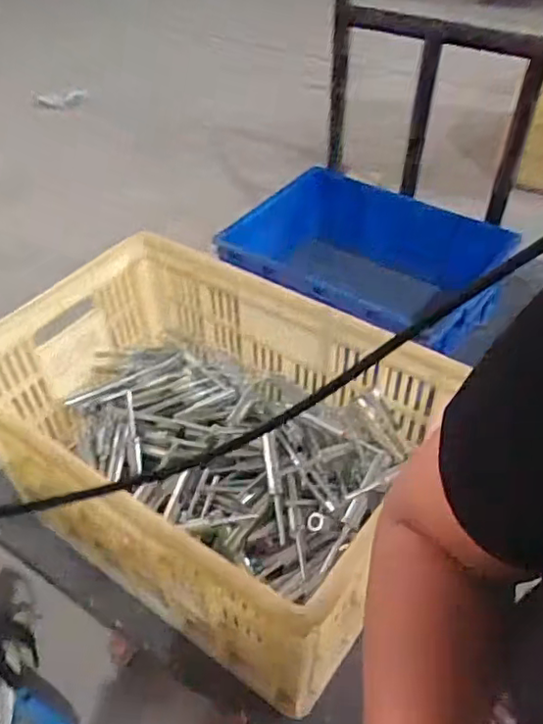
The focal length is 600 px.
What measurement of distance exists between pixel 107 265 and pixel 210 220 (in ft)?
3.594

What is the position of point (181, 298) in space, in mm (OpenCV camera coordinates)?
(-119, -83, 807)

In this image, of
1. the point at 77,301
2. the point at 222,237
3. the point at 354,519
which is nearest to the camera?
the point at 354,519

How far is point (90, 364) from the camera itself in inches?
30.20

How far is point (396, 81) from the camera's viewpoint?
215.8 cm

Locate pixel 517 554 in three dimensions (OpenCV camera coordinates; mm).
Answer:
(123, 96, 299)

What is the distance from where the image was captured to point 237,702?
0.597 metres

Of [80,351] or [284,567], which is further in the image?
[80,351]

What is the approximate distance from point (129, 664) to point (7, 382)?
423 millimetres

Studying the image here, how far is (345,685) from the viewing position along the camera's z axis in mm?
588

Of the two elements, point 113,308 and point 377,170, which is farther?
point 377,170

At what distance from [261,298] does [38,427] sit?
1.041ft

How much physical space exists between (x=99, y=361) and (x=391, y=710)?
1.958 feet

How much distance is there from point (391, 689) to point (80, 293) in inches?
23.39

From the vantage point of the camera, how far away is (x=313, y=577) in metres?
0.594

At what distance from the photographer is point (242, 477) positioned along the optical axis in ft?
2.342

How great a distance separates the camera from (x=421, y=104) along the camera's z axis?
1127mm

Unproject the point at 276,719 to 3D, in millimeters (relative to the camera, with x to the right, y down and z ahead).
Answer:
(5, 368, 592)

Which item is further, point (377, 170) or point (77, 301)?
point (377, 170)

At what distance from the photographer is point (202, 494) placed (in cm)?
68.1

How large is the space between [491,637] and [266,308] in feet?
1.608

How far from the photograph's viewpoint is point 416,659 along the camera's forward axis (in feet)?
0.934

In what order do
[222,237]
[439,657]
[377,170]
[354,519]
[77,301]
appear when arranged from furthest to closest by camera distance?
[377,170] > [222,237] > [77,301] > [354,519] > [439,657]
